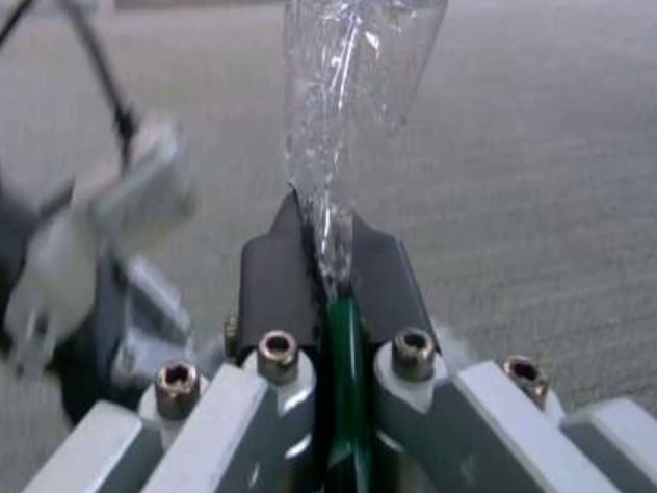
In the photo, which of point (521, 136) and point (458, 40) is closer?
point (521, 136)

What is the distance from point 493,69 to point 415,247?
0.985 m

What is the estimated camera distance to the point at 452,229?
3.516 ft

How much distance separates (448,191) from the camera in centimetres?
118.0

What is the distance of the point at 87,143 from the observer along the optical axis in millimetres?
1172

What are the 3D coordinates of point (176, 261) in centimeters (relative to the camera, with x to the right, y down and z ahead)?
(-28.7, 2.1, 91.4)

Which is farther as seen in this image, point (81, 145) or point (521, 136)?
point (521, 136)

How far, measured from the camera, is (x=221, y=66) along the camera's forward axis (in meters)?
1.613

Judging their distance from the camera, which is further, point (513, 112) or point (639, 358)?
point (513, 112)

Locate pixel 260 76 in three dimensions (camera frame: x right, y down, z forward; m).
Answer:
(-0.222, -0.411, 1.586)

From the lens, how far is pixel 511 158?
1316 mm

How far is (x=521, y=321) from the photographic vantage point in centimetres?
88.9

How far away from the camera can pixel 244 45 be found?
1775mm

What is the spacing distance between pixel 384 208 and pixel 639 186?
0.622 m

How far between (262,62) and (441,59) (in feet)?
2.113

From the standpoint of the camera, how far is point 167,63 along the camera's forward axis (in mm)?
1581

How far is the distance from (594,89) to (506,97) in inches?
12.20

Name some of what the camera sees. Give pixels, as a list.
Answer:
- crushed clear plastic bottle (365,22)
